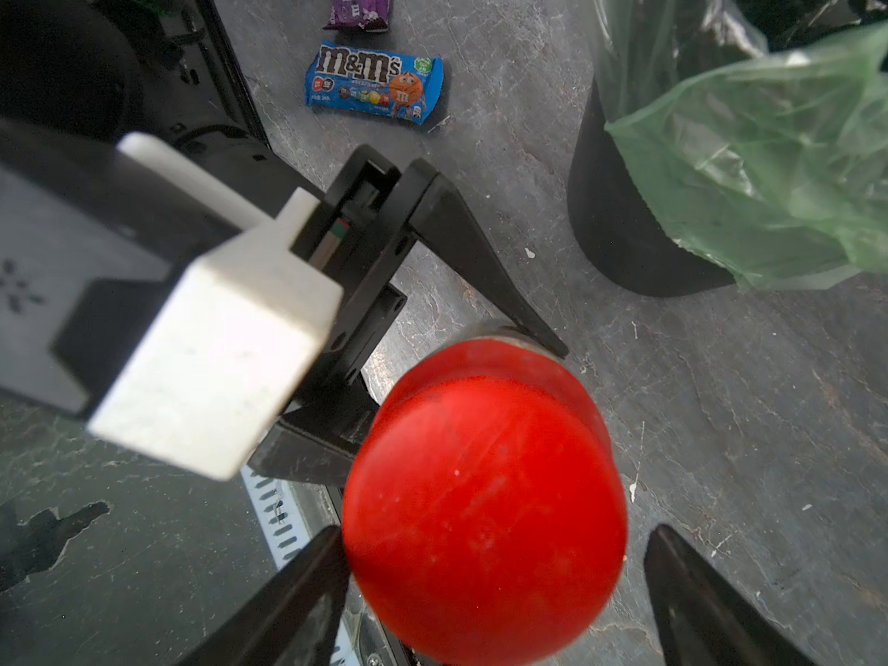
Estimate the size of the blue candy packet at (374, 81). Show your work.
Actual span ≈ 12.8 cm
Edge pixels: (307, 71), (439, 92)
Apparent span = √((439 − 307)² + (92 − 71)²) = 134 px
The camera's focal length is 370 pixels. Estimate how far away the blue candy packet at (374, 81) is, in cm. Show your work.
Depth = focal length × actual span / apparent span = 370 × 12.8 / 134 = 35.3 cm
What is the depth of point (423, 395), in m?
0.079
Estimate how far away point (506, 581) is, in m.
0.080
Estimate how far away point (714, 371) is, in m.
0.335
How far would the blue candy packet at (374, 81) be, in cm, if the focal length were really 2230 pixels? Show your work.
Depth = focal length × actual span / apparent span = 2230 × 12.8 / 134 = 213.0 cm
